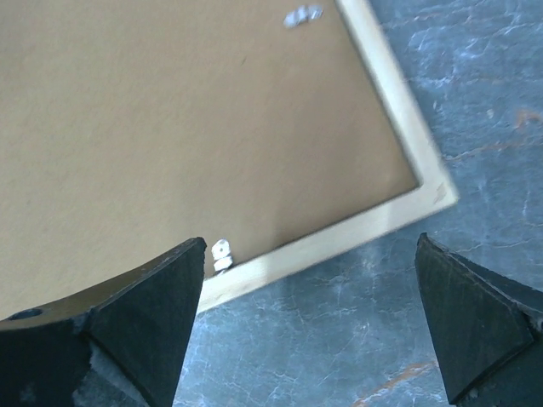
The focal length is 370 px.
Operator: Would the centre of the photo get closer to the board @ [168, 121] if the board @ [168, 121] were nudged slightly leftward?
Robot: no
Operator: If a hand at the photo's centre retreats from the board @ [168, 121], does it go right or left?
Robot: right
